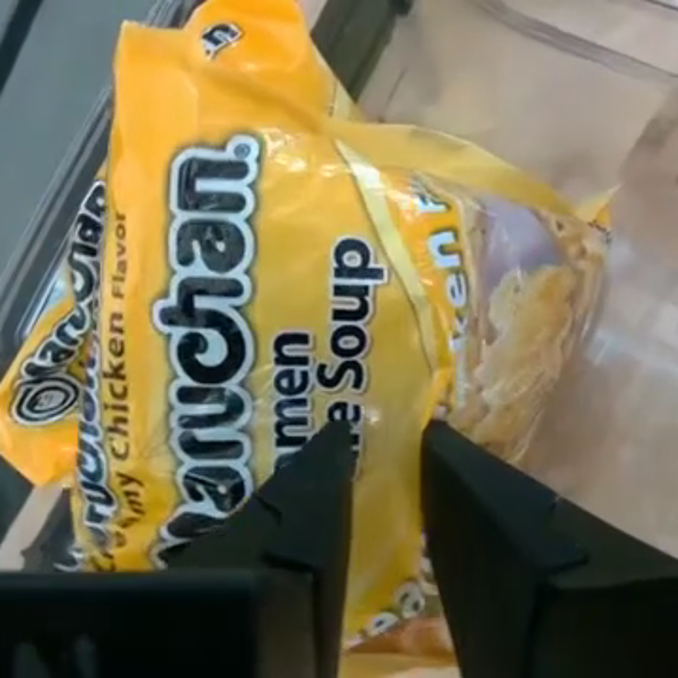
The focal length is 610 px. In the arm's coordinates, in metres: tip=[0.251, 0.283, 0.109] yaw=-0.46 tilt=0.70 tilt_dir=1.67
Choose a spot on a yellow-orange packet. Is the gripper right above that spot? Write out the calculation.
Yellow-orange packet: at (284, 320)
Spot straight below the gripper: (381, 451)
Gap right in the image ≈ -0.013 m
Gap up in the image ≈ 0.022 m
Image right, in the arm's axes = (cos(yaw), sin(yaw)) = (cos(-0.46), sin(-0.46)) = (0.896, -0.444)
Image up, in the arm's axes = (-sin(yaw), cos(yaw)) = (0.444, 0.896)
Move = gap right × image right + gap up × image up = -0.013 × (0.896, -0.444) + 0.022 × (0.444, 0.896) = (-0.002, 0.025) m
Target = tip + move = (0.251, 0.283) + (-0.002, 0.025) = (0.249, 0.308) m
Length of the move = √((-0.002)² + 0.025²) = 0.025 m
Lined up (within 0.02 m)? 0.025 ≥ 0.02, so no
